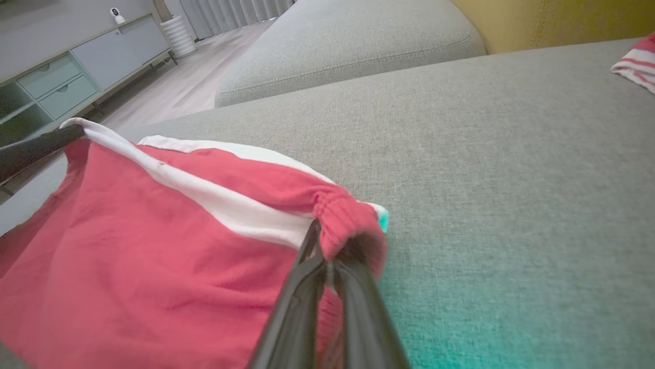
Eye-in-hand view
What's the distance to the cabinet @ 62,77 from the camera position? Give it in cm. ~165.9 centimetres.
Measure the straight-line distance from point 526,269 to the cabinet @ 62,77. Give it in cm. ~265.9 centimetres.
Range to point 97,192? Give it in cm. ~18.6 centimetres.
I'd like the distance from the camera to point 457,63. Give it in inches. ~9.9 inches.
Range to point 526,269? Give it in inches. ~3.9 inches.
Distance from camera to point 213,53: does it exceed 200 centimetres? Yep.
